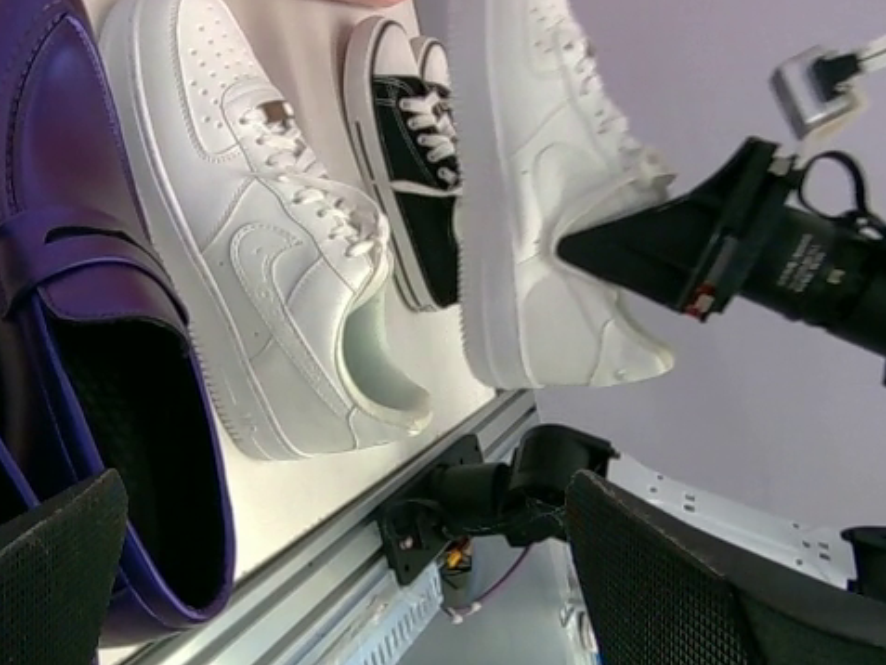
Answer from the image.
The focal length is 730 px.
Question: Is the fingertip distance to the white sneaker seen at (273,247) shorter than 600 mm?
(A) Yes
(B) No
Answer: A

